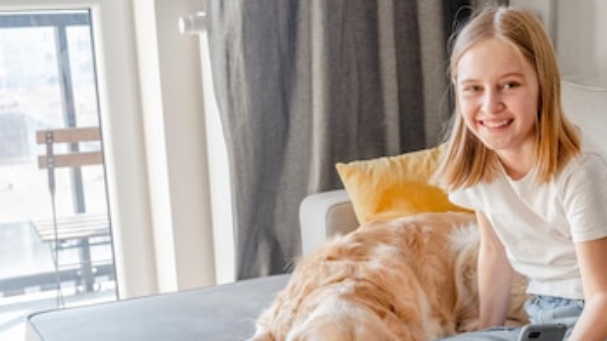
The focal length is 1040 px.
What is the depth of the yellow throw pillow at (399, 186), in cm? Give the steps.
Edge pixels: (335, 169), (441, 152)
Real span ≈ 28.0 cm
Span in the image = √((441 − 335)² + (169 − 152)²) = 107 px
Distance from the camera = focal length × real span ÷ span in the image = 1040 × 28.0 ÷ 107 = 272.1 cm
